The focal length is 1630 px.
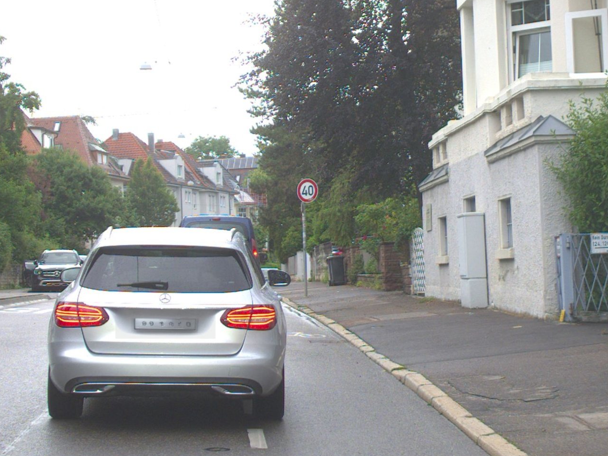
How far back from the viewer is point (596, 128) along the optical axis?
20174 millimetres

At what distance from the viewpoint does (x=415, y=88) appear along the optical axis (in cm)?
3334

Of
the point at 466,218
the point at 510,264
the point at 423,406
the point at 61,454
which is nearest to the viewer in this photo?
the point at 61,454

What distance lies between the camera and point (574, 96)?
70.1 ft

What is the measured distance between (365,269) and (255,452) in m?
37.0

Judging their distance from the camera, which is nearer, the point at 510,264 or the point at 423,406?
the point at 423,406

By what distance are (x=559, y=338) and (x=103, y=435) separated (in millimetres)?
8042

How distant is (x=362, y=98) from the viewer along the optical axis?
3382 cm

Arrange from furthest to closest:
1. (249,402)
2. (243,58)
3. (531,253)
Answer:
1. (243,58)
2. (531,253)
3. (249,402)

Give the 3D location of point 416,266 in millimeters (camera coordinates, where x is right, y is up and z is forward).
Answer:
(2758, -936, 39983)

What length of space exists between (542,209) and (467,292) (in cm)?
720

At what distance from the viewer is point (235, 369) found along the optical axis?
11226mm

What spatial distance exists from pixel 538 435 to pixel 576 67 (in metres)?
13.9

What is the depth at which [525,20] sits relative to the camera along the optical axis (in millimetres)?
25250

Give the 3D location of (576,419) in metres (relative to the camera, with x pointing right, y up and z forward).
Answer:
(1.97, -1.38, 11.82)

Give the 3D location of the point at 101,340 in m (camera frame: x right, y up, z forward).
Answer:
(-1.39, -0.77, 11.25)

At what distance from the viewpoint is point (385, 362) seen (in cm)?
1773

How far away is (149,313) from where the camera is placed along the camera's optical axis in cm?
1126

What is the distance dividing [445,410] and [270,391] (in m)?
2.26

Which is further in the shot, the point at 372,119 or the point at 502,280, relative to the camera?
the point at 372,119

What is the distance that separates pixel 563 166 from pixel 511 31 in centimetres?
516

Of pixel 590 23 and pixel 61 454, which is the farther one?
pixel 590 23

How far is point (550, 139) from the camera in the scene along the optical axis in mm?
20428
